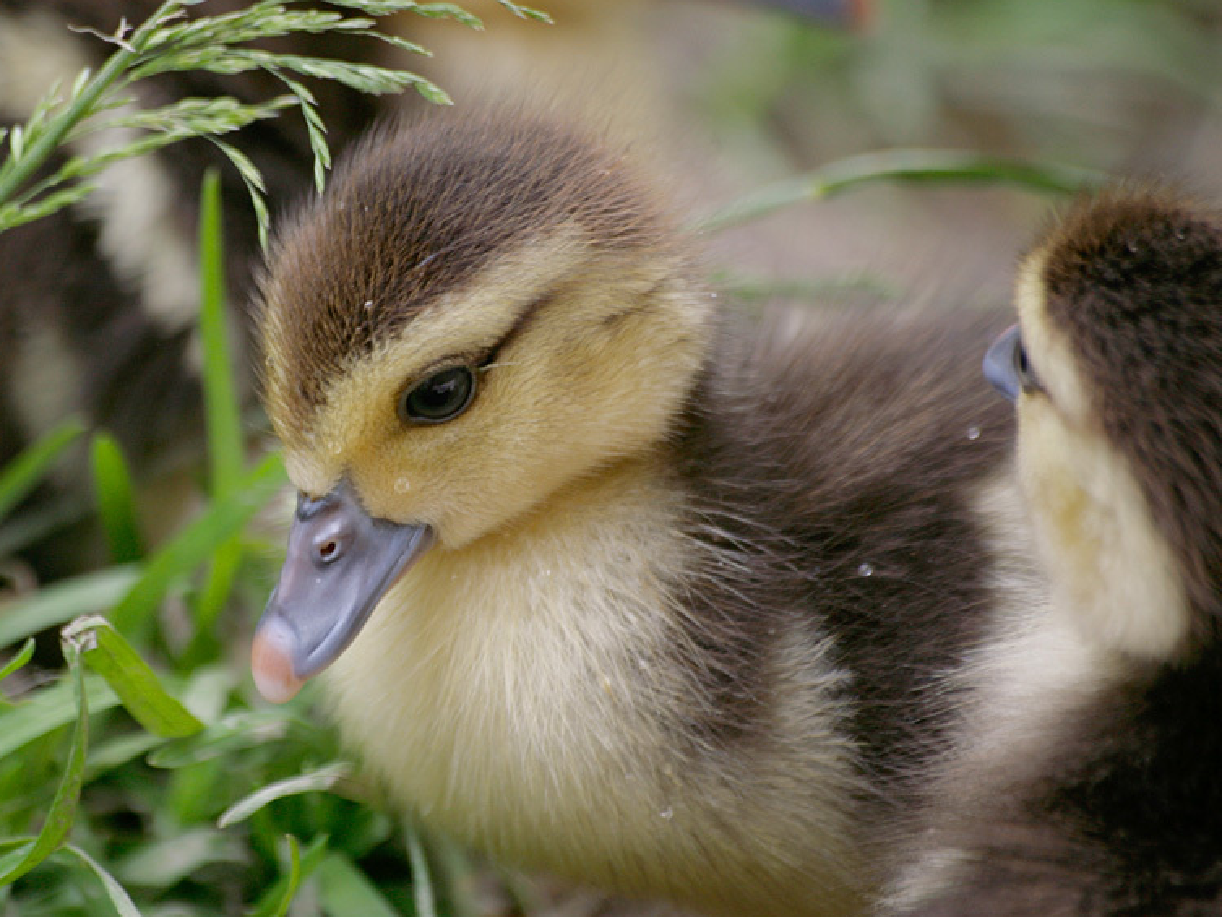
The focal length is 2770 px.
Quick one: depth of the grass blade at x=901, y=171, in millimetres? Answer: 236 mm.
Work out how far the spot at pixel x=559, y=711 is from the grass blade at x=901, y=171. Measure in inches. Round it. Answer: 3 in.
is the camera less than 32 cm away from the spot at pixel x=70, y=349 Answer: Yep.
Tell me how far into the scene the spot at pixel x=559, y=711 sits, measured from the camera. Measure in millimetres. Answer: 186 mm.
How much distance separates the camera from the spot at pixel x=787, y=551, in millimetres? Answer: 189 mm.
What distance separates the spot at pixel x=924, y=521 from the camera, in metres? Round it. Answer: 0.19 m.
